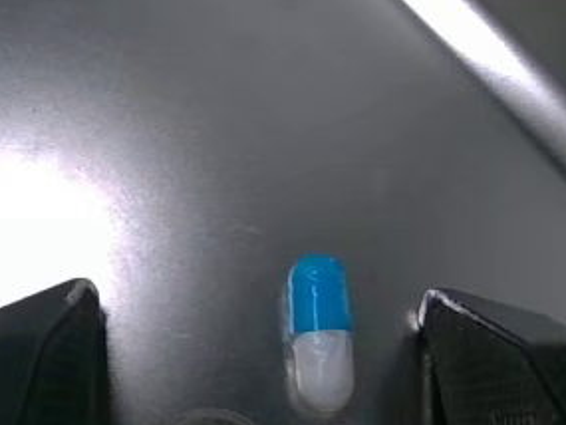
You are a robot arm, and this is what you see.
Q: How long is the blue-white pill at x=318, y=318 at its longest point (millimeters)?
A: 21 mm
